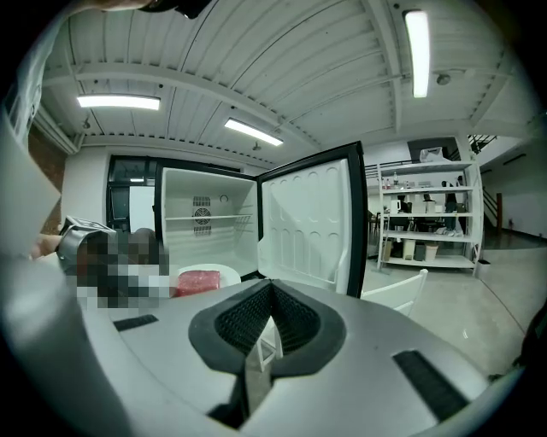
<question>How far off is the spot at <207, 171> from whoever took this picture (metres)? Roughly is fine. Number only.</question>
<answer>0.43</answer>
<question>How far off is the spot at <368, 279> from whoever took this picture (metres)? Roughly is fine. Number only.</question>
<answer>1.69</answer>
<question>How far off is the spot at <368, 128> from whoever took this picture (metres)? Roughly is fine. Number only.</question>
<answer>2.15</answer>
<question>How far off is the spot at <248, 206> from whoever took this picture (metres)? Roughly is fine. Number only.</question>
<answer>0.63</answer>
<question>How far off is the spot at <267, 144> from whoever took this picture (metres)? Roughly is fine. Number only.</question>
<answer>3.19</answer>
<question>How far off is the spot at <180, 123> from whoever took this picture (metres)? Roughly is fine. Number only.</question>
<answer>1.89</answer>
